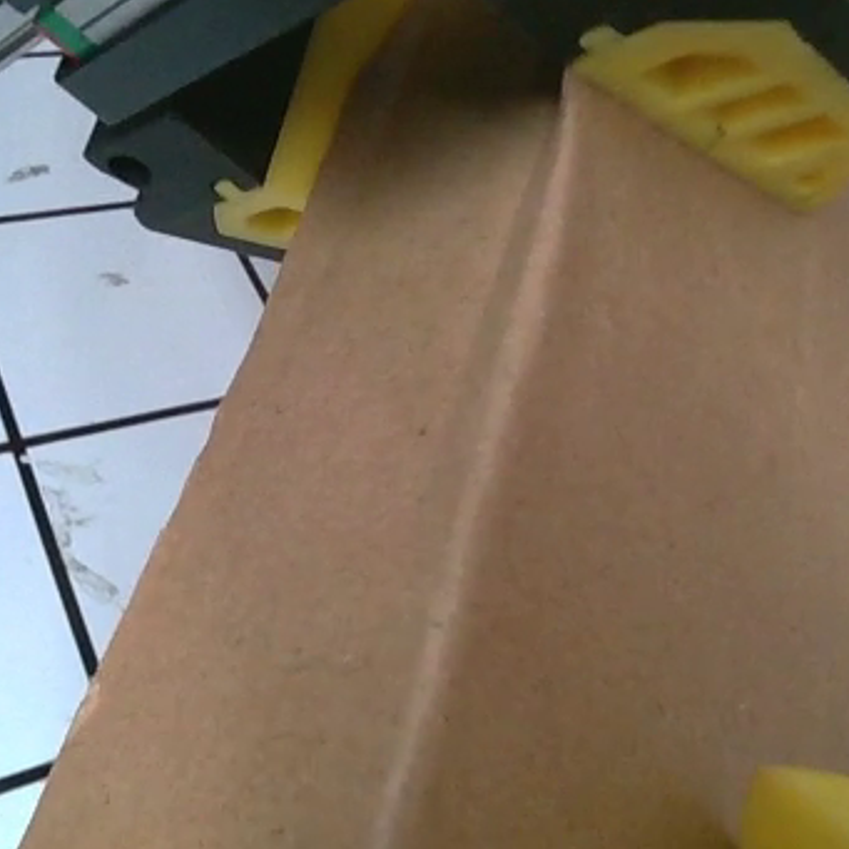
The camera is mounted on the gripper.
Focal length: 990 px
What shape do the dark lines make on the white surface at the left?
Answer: They form a grid of four-sided tiles.
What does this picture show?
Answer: A large piece of creased brown cardboard lies close to the camera, with black and yellow gripper parts around it and white tiles with dark lines at the left.
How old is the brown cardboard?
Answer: Can't tell from the photo.
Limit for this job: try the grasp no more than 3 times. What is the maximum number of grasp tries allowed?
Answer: The maximum is 3 tries.
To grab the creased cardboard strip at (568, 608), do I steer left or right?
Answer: To reach the creased cardboard strip at (568, 608), the hand has to go right.
